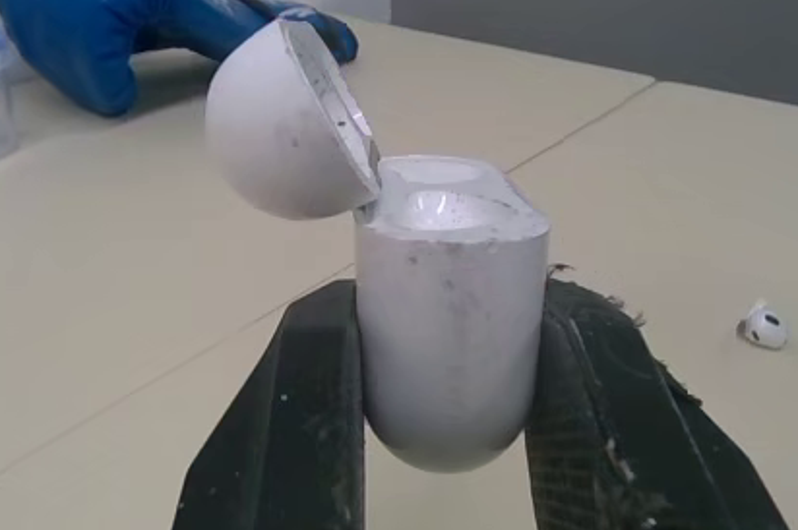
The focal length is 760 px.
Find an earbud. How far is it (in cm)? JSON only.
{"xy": [762, 327], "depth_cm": 30.3}
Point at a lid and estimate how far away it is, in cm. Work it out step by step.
Location: (289, 138)
Opposite edges: (241, 46), (330, 216)
Apparent size = √((330 − 241)² + (216 − 46)²) = 192 px
Physical size ≈ 1.9 cm
Distance = focal length × physical size / apparent size = 760 × 1.9 / 192 = 7.5 cm
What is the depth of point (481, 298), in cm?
7.3
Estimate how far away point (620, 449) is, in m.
0.063
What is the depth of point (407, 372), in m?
0.077
